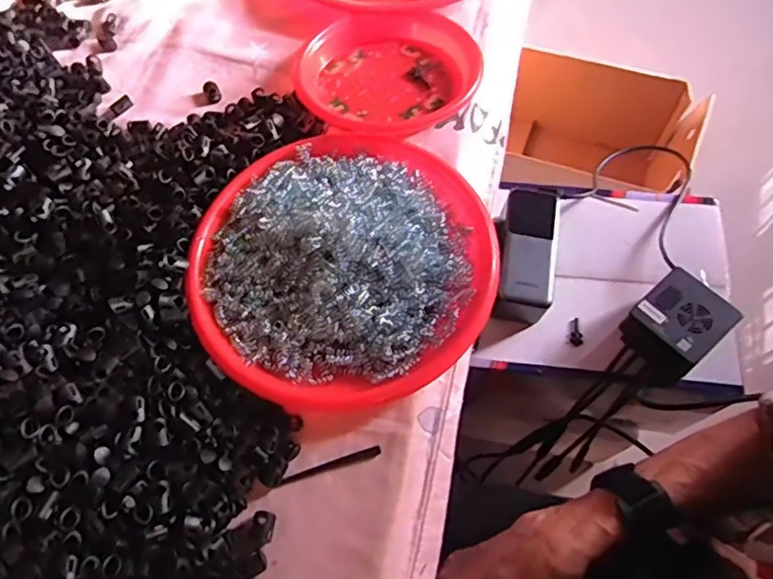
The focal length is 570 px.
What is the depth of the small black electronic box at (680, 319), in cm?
55.5
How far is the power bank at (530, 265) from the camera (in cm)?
59.8
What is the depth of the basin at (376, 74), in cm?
52.2
